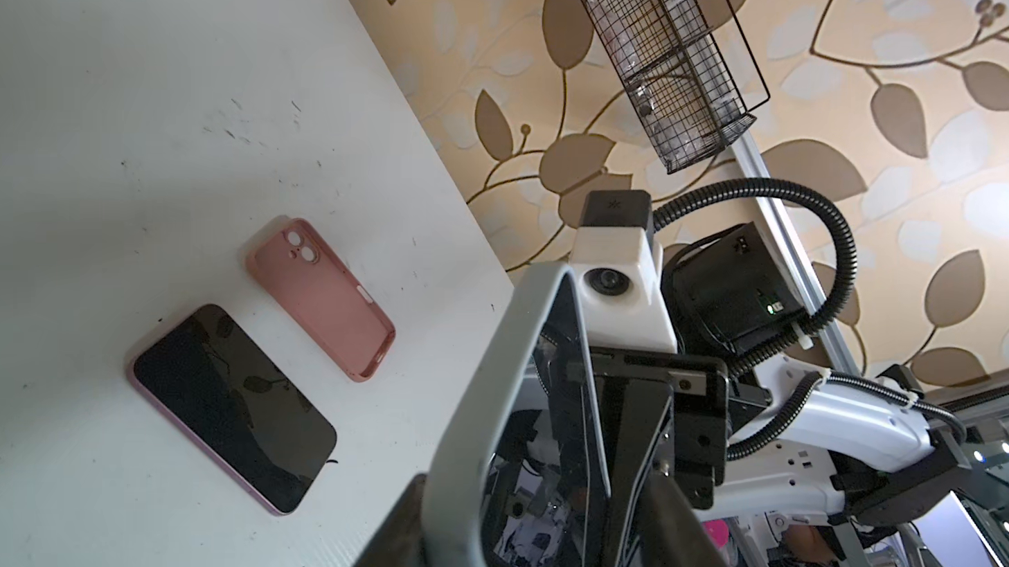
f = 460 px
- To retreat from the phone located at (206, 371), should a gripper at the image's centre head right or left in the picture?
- Right
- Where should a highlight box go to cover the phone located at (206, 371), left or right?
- Left
